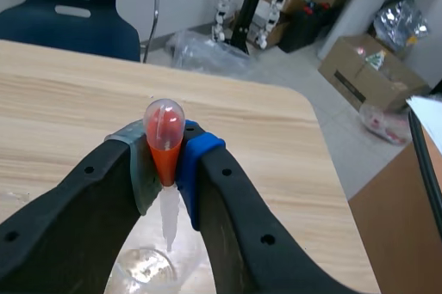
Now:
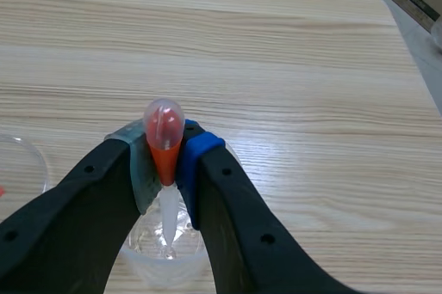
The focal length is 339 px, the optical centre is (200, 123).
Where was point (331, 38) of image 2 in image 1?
[269, 128]
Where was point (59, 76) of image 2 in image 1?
[60, 148]
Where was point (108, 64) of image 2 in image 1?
[99, 140]
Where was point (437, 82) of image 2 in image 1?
[364, 155]
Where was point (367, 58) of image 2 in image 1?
[294, 146]
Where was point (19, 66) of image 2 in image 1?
[28, 137]
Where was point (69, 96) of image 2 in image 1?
[69, 164]
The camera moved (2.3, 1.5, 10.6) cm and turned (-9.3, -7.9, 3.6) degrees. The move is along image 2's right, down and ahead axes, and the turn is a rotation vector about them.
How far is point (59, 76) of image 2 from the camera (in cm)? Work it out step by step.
Same point in image 1: (60, 148)
Lens distortion: small
With the camera's turn undone = (60, 148) rotated by (9.3, 7.9, -3.6) degrees = (112, 100)
Parallax in x = 112 − 59 = 53 px
Pixels from centre = 112 − 200 = -88 px
Depth = (focal length × move right − pixels from centre × move ahead) / parallax = (339 × 2.3 − (-88) × 10.6) / 53 = (779.7 − (-932.8)) / 53 = 1712.5 / 53 = 32.3 cm
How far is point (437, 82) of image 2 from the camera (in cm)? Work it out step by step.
Same point in image 1: (364, 155)
Lens distortion: too large to triangulate
Estimated depth ≈ 135.2 cm
